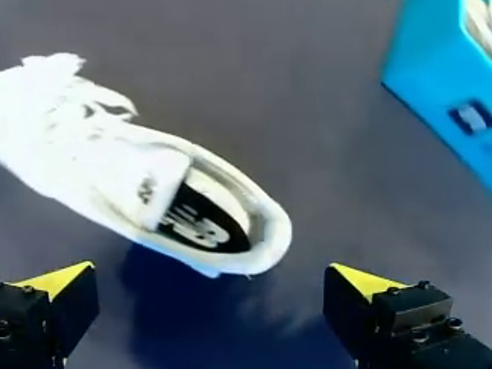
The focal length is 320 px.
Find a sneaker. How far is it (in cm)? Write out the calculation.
Pixel: (117, 161)
Edge pixels: (94, 221), (159, 130)
Size in pixels = √((159 − 94)² + (221 − 130)²) = 112 px
Actual size ≈ 7.5 cm
Depth = focal length × actual size ÷ size in pixels = 320 × 7.5 ÷ 112 = 21.4 cm
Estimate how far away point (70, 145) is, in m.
0.21
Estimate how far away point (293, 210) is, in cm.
30.5
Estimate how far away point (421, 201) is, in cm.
32.9
